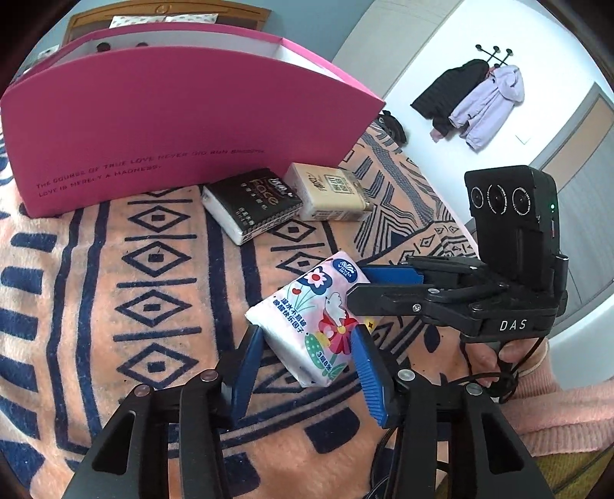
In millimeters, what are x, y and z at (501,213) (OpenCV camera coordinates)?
(135, -40, 122)

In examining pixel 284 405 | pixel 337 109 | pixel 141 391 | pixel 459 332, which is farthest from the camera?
pixel 459 332

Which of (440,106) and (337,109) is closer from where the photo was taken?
(337,109)

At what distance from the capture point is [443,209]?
38.7 cm

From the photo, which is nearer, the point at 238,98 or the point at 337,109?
the point at 238,98

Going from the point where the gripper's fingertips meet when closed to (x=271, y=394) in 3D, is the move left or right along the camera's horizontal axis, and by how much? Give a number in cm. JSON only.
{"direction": "left", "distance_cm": 1.9}

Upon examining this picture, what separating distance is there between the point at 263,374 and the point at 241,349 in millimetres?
32

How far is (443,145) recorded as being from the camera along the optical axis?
1227mm

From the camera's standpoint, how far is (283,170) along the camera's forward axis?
7.87 inches

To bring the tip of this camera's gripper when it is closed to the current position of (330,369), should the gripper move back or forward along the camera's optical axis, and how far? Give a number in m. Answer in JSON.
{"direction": "back", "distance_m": 0.023}

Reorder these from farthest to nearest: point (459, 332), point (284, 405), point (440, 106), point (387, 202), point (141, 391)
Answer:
1. point (440, 106)
2. point (387, 202)
3. point (459, 332)
4. point (284, 405)
5. point (141, 391)

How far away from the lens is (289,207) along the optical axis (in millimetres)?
169

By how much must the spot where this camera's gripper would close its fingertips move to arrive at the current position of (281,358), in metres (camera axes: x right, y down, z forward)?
(-0.014, 0.011, -0.013)

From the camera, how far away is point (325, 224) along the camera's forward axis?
0.206 metres

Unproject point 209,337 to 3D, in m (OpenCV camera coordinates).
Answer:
(-0.052, 0.035, 0.113)

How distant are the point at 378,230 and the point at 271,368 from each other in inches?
7.10

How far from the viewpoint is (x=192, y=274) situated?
0.127 meters

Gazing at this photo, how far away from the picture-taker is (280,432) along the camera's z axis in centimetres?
10.2

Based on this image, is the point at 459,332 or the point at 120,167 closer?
the point at 120,167

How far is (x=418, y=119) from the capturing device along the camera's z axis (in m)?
1.310

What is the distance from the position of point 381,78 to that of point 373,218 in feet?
6.517

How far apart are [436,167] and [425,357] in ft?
5.170

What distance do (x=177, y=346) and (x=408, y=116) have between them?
190.2 cm

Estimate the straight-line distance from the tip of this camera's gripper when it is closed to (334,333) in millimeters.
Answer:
20

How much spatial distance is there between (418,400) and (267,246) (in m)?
0.134

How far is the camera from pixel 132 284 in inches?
4.14

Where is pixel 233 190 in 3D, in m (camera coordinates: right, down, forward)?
(-0.052, -0.055, 0.150)
